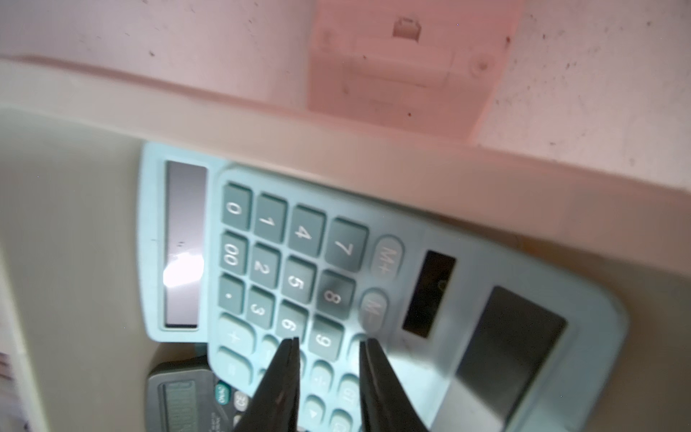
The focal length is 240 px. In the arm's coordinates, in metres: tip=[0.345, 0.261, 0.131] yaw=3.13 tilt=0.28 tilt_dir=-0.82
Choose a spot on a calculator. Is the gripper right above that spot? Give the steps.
Calculator: at (272, 257)
Spot straight below the gripper: (339, 335)
Offset right in the picture ≈ -0.030 m
Offset up in the picture ≈ 0.030 m
Picture right, in the arm's axes = (cos(yaw), sin(yaw)) = (cos(3.13), sin(3.13)) = (-1.000, 0.012)
Picture up, in the arm's axes = (-sin(yaw), cos(yaw)) = (-0.012, -1.000)
Move = offset right · picture right + offset up · picture up = -0.030 · (-1.000, 0.012) + 0.030 · (-0.012, -1.000) = (0.030, -0.030) m
New position = tip + move = (0.345, 0.261) + (0.030, -0.030) = (0.375, 0.231) m
Distance to move = √(0.030² + (-0.030)²) = 0.042 m
Lined up (within 0.02 m)? 0.042 ≥ 0.02, so no
